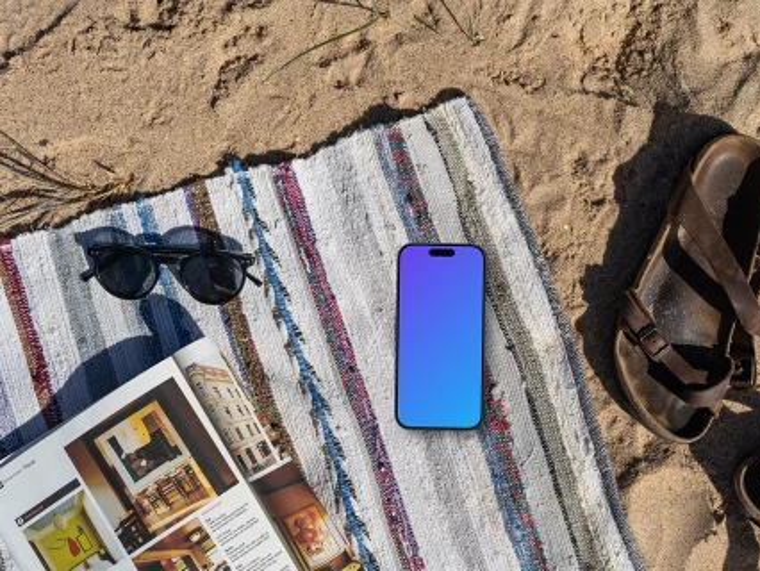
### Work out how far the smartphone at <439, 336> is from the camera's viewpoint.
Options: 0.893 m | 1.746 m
0.893 m

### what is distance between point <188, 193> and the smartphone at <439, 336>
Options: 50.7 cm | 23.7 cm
23.7 cm

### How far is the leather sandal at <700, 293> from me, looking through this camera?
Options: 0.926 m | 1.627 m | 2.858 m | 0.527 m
0.926 m

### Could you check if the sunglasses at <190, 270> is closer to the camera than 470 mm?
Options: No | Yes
No

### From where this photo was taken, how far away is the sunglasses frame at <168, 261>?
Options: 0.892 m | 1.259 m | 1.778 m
0.892 m

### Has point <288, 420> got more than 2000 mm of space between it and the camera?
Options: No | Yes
No

